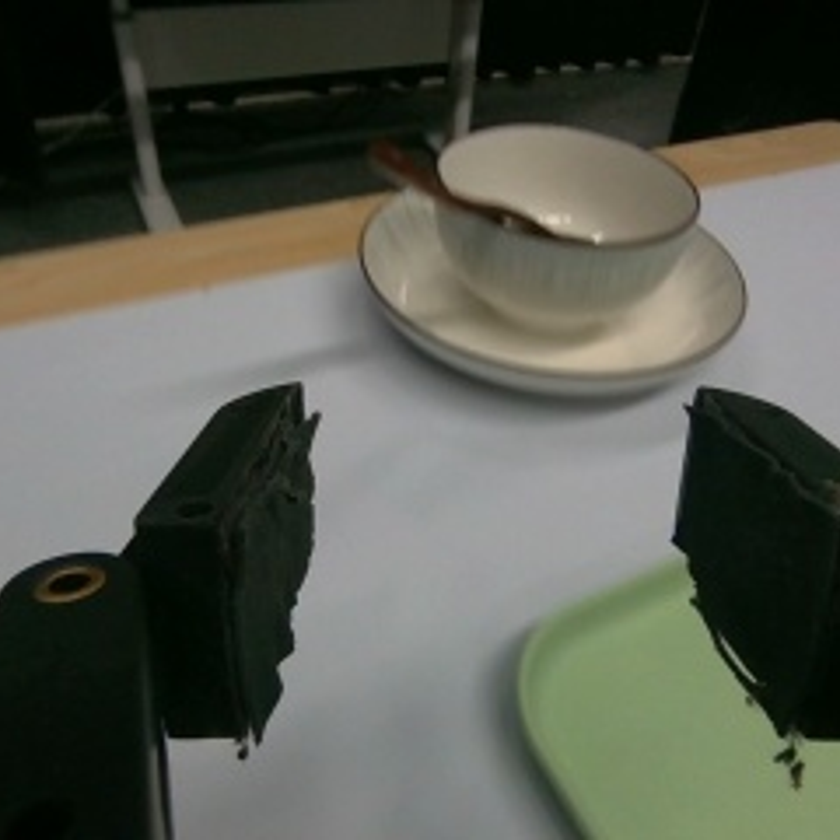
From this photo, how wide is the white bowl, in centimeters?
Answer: Around 10.4 cm, I'd say.
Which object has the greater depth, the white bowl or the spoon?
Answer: Farther: the white bowl
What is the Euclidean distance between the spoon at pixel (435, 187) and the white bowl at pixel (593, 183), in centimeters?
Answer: It comes to 9.5 cm.
